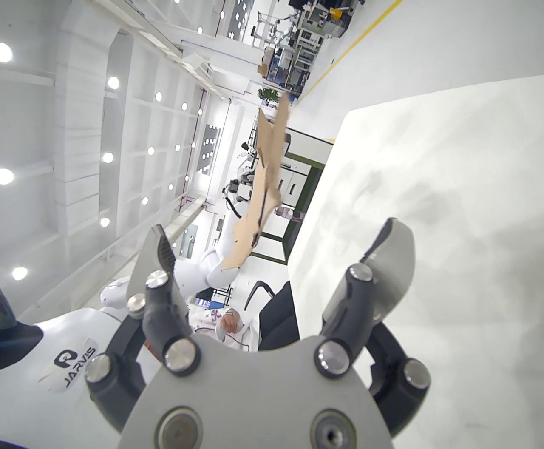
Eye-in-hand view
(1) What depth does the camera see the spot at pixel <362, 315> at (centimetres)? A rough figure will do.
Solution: 7 cm
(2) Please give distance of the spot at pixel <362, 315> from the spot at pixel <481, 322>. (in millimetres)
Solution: 204 mm
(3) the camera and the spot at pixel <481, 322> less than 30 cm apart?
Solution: yep
